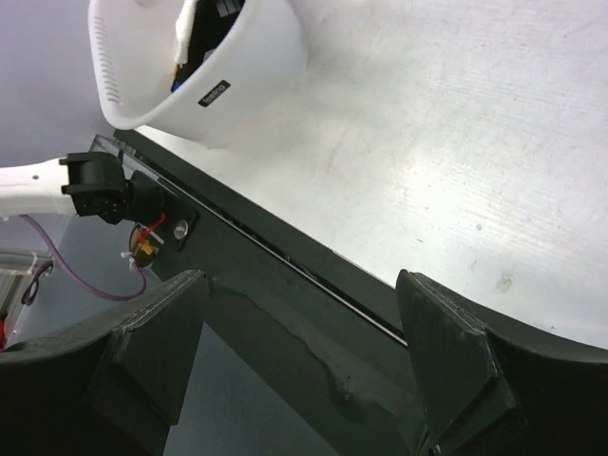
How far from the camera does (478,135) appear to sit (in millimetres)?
371

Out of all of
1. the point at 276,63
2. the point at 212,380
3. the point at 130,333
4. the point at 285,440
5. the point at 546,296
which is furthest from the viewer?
the point at 212,380

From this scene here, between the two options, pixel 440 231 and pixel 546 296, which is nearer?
pixel 546 296

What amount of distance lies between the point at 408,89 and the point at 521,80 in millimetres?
113

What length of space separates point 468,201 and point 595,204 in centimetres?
9.9

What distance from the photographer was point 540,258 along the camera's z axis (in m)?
0.323

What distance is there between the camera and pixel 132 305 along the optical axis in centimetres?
10.1

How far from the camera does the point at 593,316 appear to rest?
29.6cm

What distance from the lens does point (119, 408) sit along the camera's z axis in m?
0.081

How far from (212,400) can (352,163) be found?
354mm

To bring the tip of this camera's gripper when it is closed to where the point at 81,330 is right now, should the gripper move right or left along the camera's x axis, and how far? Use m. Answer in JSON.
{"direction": "left", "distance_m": 0.047}

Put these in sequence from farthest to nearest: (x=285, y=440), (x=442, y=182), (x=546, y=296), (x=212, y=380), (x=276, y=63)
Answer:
(x=212, y=380) > (x=276, y=63) > (x=285, y=440) > (x=442, y=182) > (x=546, y=296)

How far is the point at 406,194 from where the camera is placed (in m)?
0.400

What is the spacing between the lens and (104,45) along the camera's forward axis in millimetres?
539

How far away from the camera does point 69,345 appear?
0.236 feet

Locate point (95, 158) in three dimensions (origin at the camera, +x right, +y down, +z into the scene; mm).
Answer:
(-282, -94, 506)

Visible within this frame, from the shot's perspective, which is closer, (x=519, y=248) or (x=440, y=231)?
(x=519, y=248)

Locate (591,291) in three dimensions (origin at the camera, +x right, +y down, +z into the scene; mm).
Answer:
(234, 52, 299)

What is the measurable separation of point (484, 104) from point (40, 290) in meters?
0.899

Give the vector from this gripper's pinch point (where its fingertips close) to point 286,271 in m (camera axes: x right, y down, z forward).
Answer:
(-0.017, 0.037, 0.318)

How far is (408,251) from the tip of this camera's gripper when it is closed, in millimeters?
264

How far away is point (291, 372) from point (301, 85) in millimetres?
369

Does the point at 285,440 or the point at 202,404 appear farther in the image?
the point at 202,404

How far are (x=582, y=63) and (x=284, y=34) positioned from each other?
0.305m

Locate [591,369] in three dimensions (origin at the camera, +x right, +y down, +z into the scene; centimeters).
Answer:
(3.9, 1.9, 5.0)

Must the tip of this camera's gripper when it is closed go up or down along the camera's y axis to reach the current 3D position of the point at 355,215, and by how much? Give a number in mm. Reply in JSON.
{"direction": "up", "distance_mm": 32}

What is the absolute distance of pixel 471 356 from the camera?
3.37 inches
